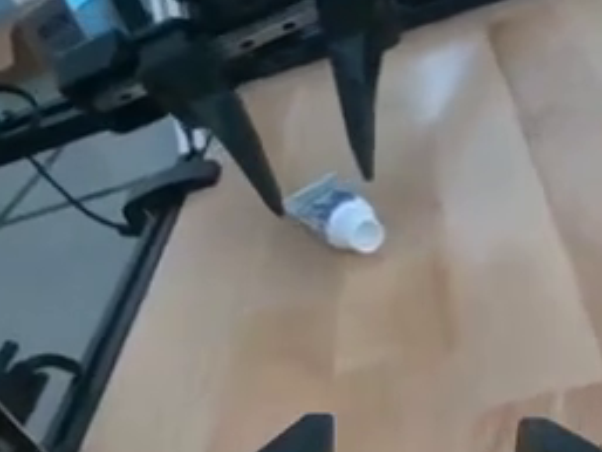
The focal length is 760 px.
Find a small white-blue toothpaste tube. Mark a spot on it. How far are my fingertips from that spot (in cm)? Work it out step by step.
Where the fingertips would meet: pixel (442, 443), depth ~ 10.9 cm
Small white-blue toothpaste tube: pixel (331, 211), depth ~ 33.4 cm
Forward = object depth - fingertip depth = 33.4 - 10.9 = 22.5 cm
Right of the fingertips ~ -2.7 cm
Down from the fingertips ~ -6.3 cm
Total distance = sqrt(forward**2 + right**2 + down**2) = sqrt(22.5**2 + (-2.7)**2 + (-6.3)**2) = 23.5 cm
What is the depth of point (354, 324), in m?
0.293
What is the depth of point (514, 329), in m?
0.261
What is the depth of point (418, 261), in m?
0.314
